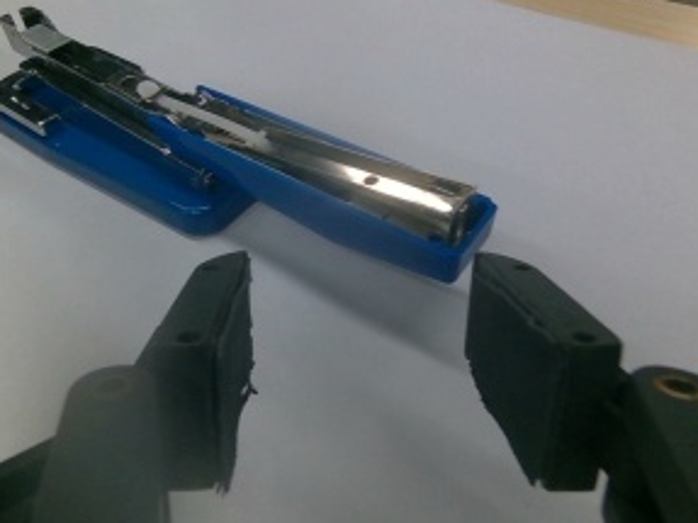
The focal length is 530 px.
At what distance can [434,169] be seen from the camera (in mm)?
204

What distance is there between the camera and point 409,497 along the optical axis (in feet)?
0.413

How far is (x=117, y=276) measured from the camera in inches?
6.62

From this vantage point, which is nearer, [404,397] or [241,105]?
[404,397]

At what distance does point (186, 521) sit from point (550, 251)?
134 mm

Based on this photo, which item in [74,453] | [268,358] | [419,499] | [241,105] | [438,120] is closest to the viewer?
[74,453]

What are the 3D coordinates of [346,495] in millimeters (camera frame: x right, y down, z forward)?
(-1, 56, 126)

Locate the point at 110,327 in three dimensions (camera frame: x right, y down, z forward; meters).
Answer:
(-0.073, 0.020, 0.156)

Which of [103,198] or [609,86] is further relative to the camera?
[609,86]

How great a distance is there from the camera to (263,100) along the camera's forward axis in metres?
0.235

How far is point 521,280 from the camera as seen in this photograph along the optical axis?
86 mm

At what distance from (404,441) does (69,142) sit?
0.167 metres

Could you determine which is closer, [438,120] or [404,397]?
[404,397]

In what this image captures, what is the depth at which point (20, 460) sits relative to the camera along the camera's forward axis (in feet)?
0.202

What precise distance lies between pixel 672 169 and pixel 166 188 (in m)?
0.185

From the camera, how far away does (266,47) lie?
266mm

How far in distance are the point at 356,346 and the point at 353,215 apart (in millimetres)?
38

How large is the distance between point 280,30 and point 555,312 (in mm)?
248

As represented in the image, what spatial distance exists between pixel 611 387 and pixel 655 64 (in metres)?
0.237

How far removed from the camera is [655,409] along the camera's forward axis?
0.206 ft

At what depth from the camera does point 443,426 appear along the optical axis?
5.41 inches

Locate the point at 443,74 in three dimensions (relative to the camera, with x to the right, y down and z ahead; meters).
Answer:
(0.043, -0.087, 0.248)

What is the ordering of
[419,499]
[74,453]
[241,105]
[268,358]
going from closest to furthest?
1. [74,453]
2. [419,499]
3. [268,358]
4. [241,105]
